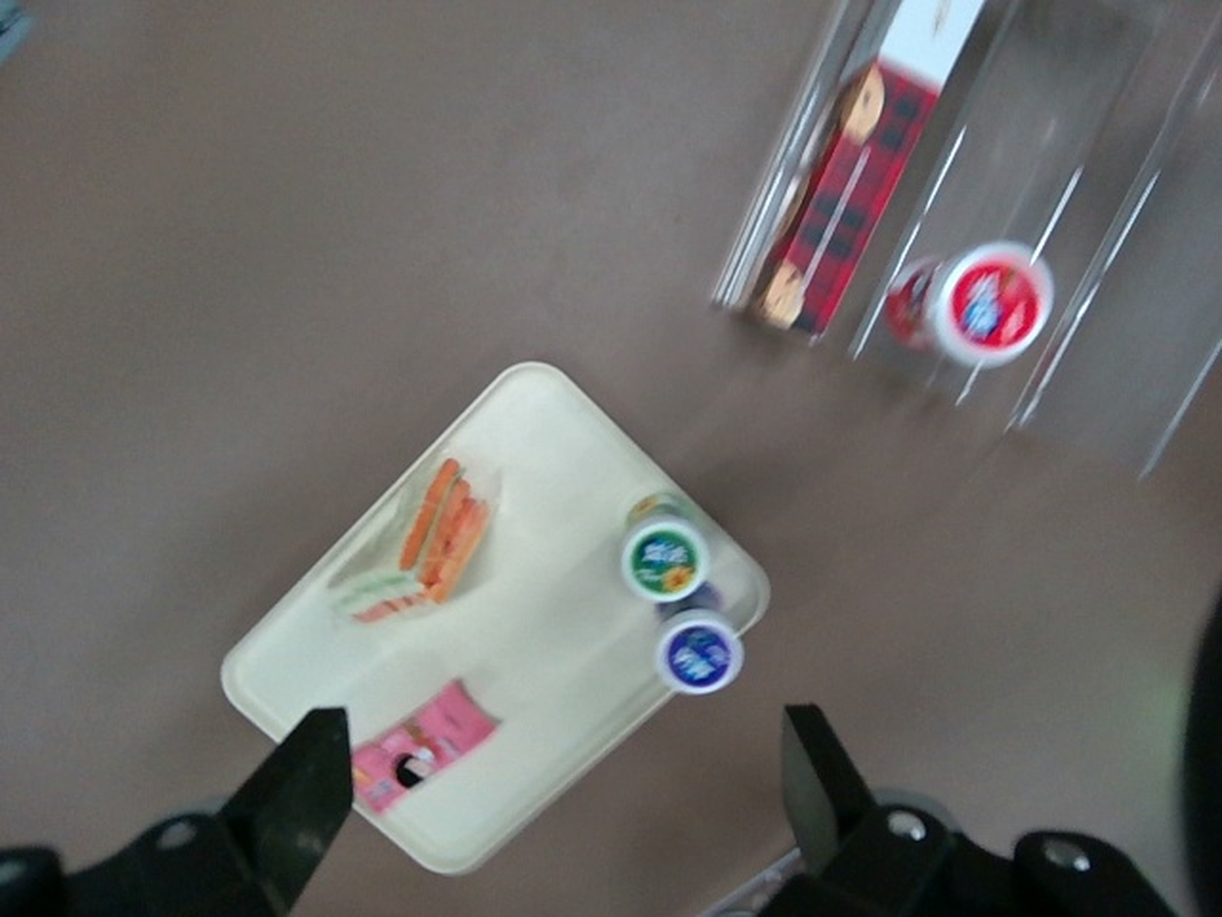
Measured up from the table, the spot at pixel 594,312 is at 0.000 m.
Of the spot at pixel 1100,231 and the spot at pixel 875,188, the spot at pixel 875,188 is higher.
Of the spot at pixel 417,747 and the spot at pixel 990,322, the spot at pixel 417,747 is lower.
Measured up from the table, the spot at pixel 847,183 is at 0.112 m.
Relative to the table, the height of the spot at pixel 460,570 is 0.016 m.
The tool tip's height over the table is 0.394 m.
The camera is 0.535 m above the table.
